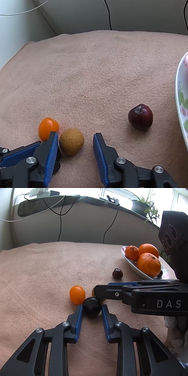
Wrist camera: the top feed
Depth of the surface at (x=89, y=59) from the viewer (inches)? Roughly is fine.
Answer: 8 inches
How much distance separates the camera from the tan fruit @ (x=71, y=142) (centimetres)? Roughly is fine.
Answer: 12 centimetres
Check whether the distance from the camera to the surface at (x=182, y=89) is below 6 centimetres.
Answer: no
